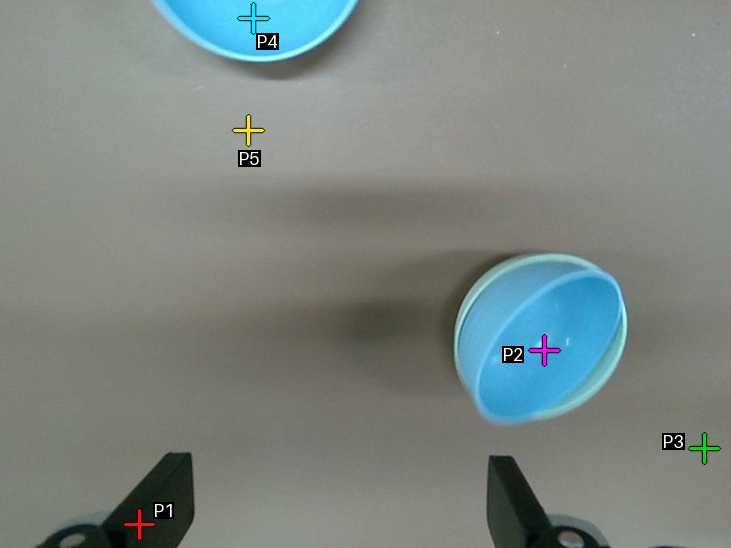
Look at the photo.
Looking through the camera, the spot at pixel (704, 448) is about 48.2 centimeters away.
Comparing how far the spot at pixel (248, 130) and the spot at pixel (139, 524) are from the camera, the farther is the spot at pixel (248, 130).
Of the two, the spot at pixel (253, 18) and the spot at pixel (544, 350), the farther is the spot at pixel (544, 350).
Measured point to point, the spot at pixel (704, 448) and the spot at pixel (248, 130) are 51.6 centimeters apart.
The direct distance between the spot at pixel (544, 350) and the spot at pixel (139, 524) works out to 35.1 centimeters.
